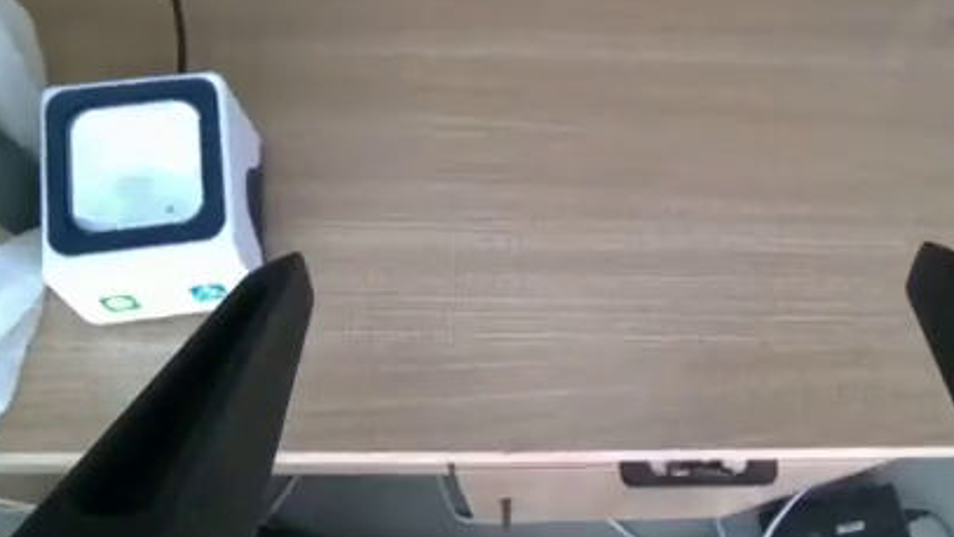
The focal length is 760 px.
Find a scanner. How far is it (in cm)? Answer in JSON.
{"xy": [146, 193], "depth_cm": 38.1}
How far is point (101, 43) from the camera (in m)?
0.48
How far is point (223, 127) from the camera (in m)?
0.40
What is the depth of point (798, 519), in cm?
109.2
